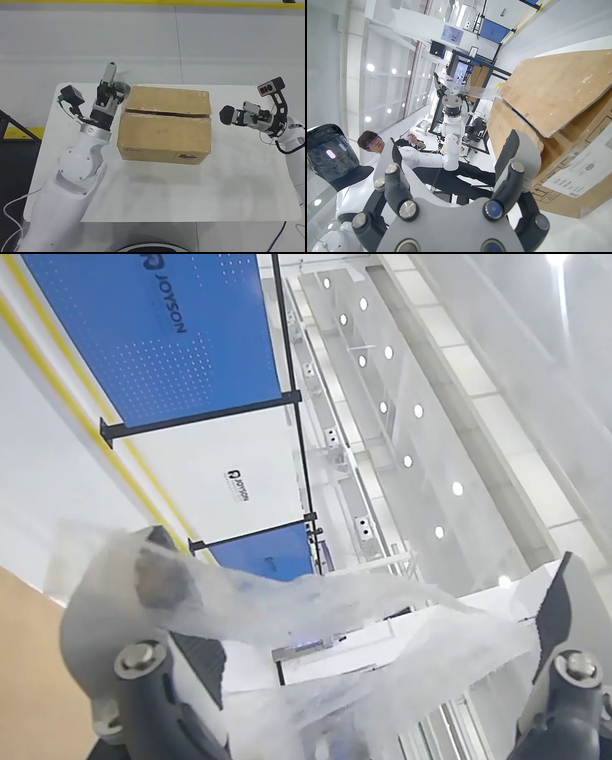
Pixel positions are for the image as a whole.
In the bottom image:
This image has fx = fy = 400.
Comparing how far pixel 143,570 and pixel 126,408 are from the camera, the nearer is pixel 143,570.
The distance between the camera and pixel 162,302 comes out to 2.0m.
From pixel 279,548 to pixel 131,498 it is 1.5m.
The picture puts pixel 131,498 at a depth of 2.6m.
The depth of pixel 279,548 is 3.8m.
In camera coordinates, pixel 521,275 has a depth of 5.4m.
Along the camera's viewing axis, pixel 233,512 is 3.4m out.
